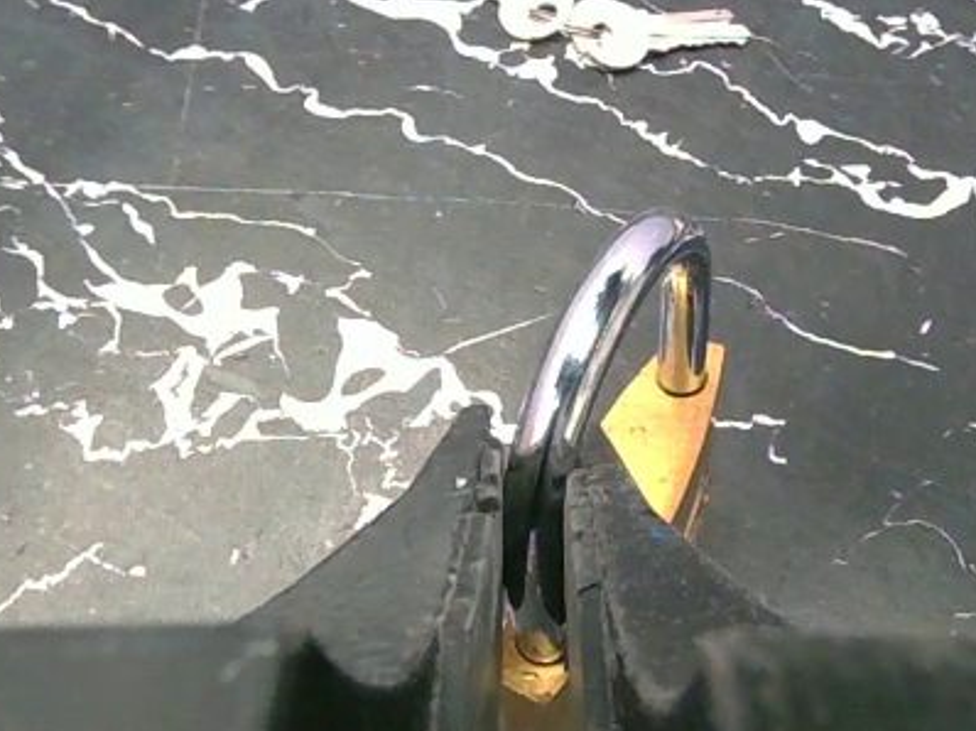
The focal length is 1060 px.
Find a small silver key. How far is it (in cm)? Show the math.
Location: (621, 33)
Edges: (566, 28), (719, 46)
Apparent span = √((719 − 566)² + (46 − 28)²) = 154 px
Real span ≈ 4.1 cm
Distance from the camera = focal length × real span / apparent span = 1060 × 4.1 / 154 = 28.2 cm
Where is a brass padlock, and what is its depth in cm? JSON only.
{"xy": [663, 413], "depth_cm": 16.6}
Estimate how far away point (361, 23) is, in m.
0.267
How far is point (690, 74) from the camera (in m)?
0.269
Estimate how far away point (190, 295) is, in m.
0.227
